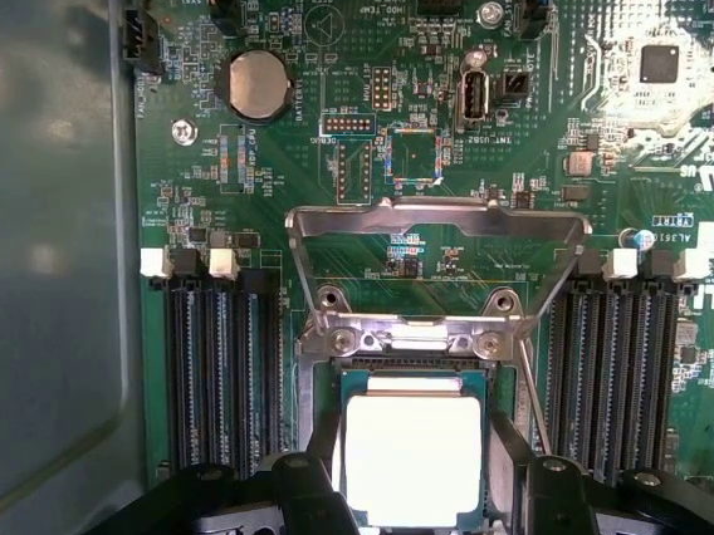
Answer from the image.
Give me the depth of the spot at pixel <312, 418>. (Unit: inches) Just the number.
6.4

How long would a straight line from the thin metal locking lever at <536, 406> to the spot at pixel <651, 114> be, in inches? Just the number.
3.8

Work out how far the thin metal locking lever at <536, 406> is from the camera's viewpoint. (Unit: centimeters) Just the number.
14.2

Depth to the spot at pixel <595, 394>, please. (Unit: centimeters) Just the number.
15.4

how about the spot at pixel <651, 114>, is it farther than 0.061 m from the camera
Yep

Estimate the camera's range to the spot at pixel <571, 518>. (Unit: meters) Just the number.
0.080

